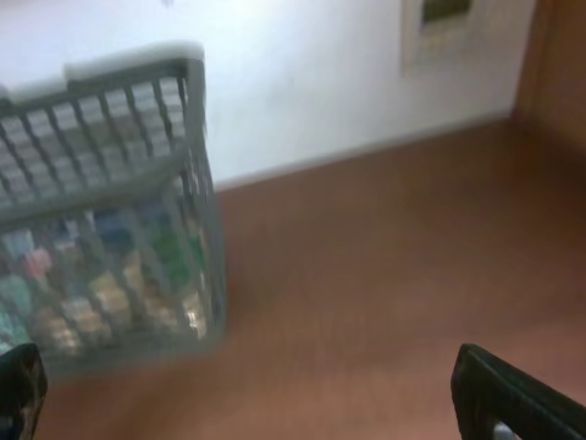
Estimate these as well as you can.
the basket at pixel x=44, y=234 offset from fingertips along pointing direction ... 22 cm
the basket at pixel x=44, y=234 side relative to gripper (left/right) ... left
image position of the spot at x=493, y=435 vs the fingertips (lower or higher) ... lower
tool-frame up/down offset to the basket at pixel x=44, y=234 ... 8 cm down
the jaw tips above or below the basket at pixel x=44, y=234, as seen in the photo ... below
